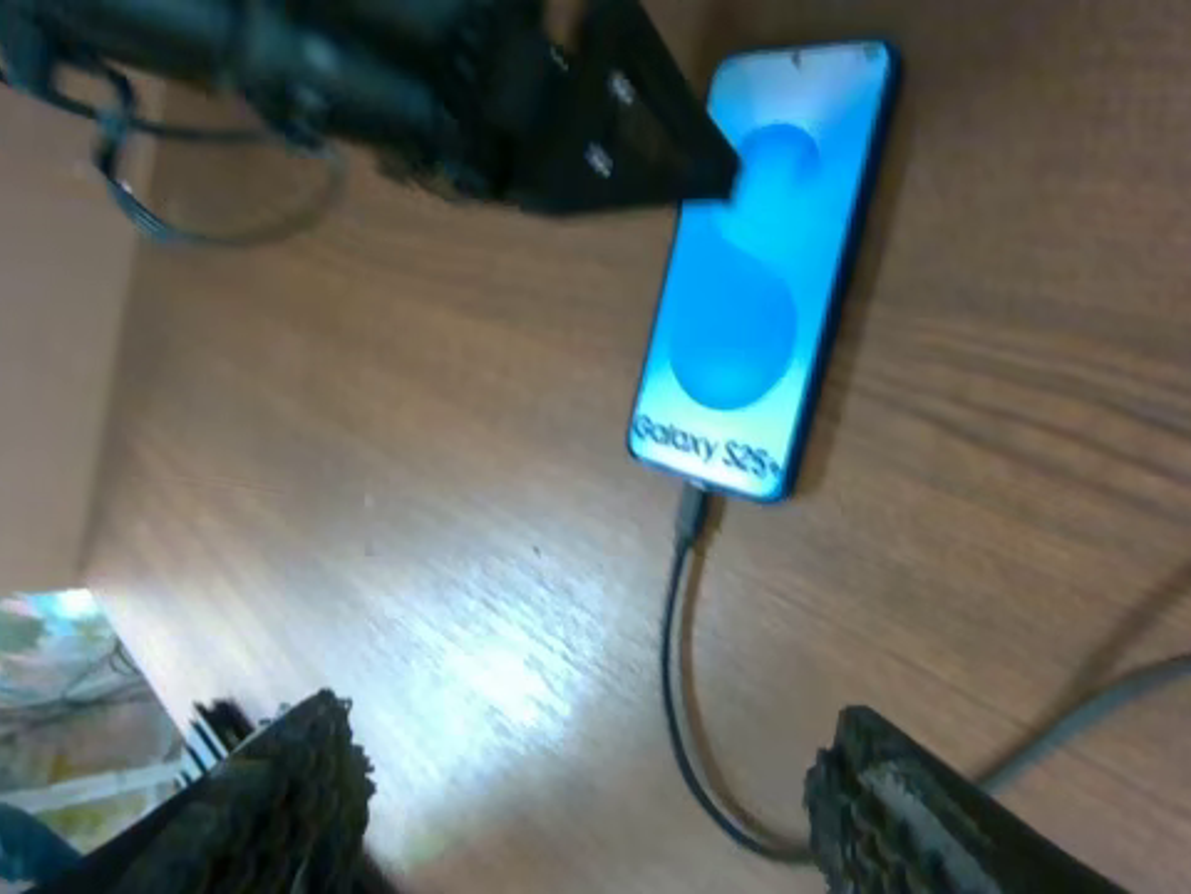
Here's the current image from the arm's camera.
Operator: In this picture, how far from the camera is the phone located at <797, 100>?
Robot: About 28.4 centimetres
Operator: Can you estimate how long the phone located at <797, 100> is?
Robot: About 15.9 centimetres
